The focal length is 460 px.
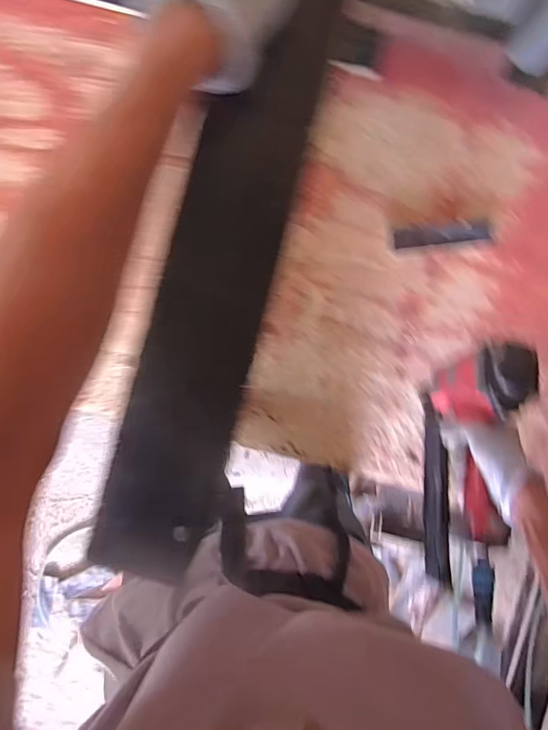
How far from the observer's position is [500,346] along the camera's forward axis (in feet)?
1.866

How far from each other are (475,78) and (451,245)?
292 millimetres

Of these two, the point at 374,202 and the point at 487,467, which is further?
the point at 374,202

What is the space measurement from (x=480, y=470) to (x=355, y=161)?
56.1 centimetres

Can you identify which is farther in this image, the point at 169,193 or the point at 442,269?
the point at 442,269

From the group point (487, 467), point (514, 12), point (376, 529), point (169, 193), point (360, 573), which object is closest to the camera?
point (169, 193)

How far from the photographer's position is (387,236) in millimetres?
812

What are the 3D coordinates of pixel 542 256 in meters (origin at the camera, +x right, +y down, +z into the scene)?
(0.498, -0.201, 0.848)

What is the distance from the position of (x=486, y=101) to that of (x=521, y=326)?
0.416 m

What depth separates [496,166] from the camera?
84.3 cm

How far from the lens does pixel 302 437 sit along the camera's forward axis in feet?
2.817

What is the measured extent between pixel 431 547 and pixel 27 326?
26.89 inches

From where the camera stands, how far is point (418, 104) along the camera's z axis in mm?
820

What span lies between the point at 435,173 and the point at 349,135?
0.176m

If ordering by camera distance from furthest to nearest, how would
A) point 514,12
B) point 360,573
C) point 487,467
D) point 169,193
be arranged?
point 514,12, point 487,467, point 360,573, point 169,193

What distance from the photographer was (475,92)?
824mm

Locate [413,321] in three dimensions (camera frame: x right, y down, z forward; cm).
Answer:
(25.7, -8.0, 84.1)

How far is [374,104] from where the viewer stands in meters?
0.800

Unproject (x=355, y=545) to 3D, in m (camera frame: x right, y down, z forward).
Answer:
(0.103, 0.228, 0.577)

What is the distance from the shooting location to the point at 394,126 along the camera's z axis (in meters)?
0.821

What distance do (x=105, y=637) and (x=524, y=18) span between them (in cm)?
108.5

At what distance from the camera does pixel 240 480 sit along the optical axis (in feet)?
5.124
